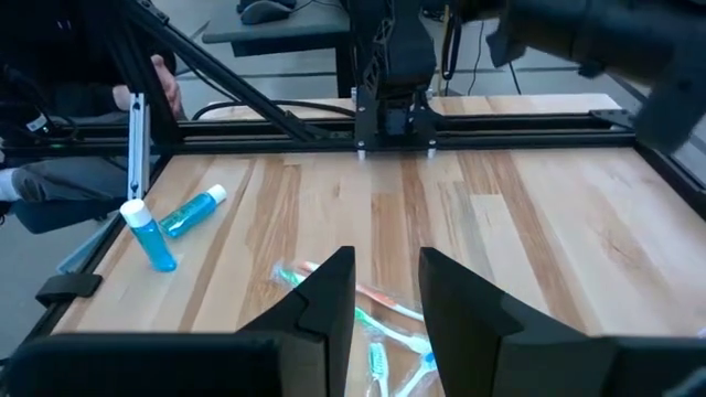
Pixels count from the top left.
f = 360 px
* **front-most of the surface at (274, 70), the surface at (138, 44):** surface at (138, 44)
* **camera depth of the surface at (72, 220) (cm):** 97.0
* **depth offset the surface at (378, 68) relative to the surface at (640, 267) (cm):** 10.4
* **range the surface at (72, 220) to the surface at (378, 68) (cm):** 96.9
* **the surface at (281, 278) range from camera (cm):** 39.0
* **the surface at (534, 373) depth (from camera) (cm):** 4.9
